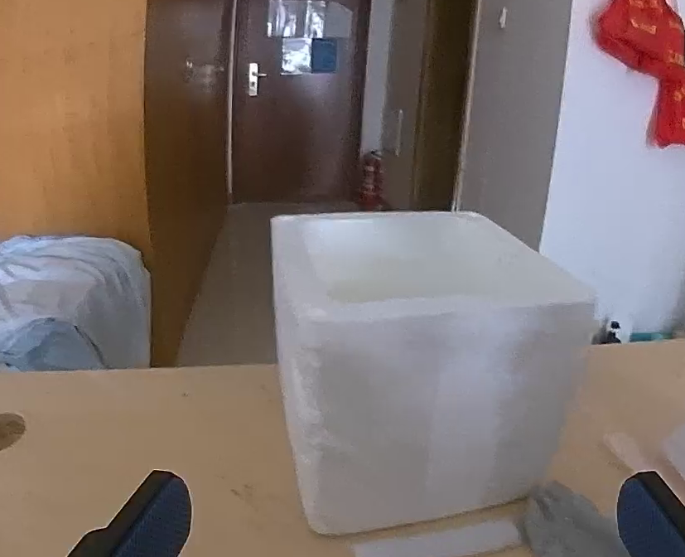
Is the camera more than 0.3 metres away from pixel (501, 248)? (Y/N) Y.
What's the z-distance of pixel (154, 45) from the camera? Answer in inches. Approx. 56.0 inches.
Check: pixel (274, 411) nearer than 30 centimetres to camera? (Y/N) N.
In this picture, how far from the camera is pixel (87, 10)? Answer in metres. Approx. 1.232 metres.
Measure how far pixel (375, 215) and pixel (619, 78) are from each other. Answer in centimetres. Approx. 143.8 centimetres.
